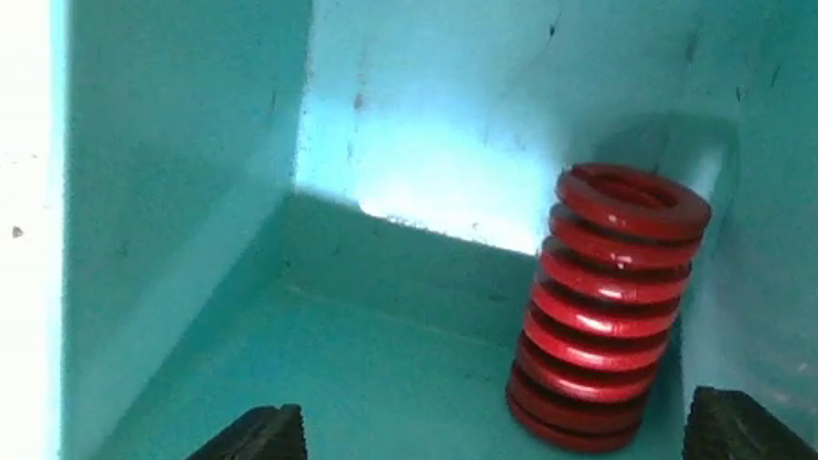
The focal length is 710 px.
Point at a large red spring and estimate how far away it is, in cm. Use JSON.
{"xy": [617, 255], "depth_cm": 12.5}
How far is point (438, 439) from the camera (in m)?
0.140
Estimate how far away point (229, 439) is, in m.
0.078
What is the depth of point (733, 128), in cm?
14.6
